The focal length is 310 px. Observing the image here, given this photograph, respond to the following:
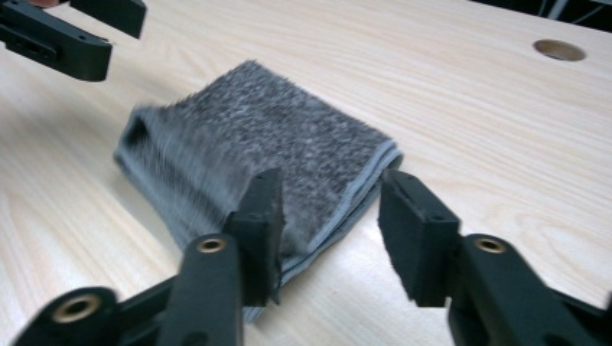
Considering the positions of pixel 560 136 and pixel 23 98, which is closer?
pixel 560 136

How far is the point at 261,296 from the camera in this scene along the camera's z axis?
0.262 ft

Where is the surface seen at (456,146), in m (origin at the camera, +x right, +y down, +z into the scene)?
(0.115, -0.021, 0.235)

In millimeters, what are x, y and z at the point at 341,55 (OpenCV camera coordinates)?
(38, -123, 325)

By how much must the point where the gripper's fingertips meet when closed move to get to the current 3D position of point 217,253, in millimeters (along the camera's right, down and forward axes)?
(-28, 9, -43)

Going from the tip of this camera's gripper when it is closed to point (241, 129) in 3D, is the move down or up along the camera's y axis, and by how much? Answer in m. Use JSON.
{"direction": "up", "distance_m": 0.039}

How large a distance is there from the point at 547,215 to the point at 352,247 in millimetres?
126

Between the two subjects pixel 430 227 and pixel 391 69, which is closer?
pixel 430 227

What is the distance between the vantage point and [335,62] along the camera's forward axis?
1.037 ft

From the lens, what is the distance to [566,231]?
187 millimetres

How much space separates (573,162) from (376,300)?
0.610ft

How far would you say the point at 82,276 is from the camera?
168 mm

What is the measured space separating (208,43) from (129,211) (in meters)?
0.224

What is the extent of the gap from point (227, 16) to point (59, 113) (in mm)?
224

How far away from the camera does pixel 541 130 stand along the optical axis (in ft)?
0.812

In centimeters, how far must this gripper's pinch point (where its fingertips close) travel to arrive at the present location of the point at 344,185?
7.4

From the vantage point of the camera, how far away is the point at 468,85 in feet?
0.949

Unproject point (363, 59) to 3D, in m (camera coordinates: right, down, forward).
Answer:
(0.060, -0.117, 0.319)

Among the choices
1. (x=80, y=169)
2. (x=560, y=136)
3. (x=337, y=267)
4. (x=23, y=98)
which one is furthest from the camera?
(x=23, y=98)

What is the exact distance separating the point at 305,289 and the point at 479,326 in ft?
0.354

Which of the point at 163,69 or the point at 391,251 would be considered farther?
the point at 163,69

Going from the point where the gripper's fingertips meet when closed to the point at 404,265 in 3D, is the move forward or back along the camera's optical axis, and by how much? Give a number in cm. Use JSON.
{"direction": "back", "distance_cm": 2.8}

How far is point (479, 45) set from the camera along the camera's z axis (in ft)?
1.124

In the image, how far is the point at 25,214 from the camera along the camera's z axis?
0.195m

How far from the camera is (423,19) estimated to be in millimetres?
388

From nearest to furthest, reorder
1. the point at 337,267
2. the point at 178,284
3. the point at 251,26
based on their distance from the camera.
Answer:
the point at 178,284 < the point at 337,267 < the point at 251,26

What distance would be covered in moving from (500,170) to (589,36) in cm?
28.5
